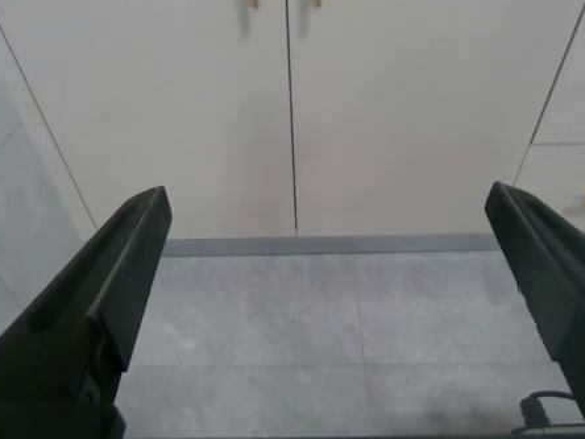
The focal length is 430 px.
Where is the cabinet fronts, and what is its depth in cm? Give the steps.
Position in the image: (405, 94)
Endpoints: (294, 104), (543, 104)
Apparent size = 543 - 294 = 249 px
True size ≈ 41.6 cm
Depth = focal length × true size / apparent size = 430 × 41.6 / 249 = 71.8 cm
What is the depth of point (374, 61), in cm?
66.2
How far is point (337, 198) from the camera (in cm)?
86.1
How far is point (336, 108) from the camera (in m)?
0.72
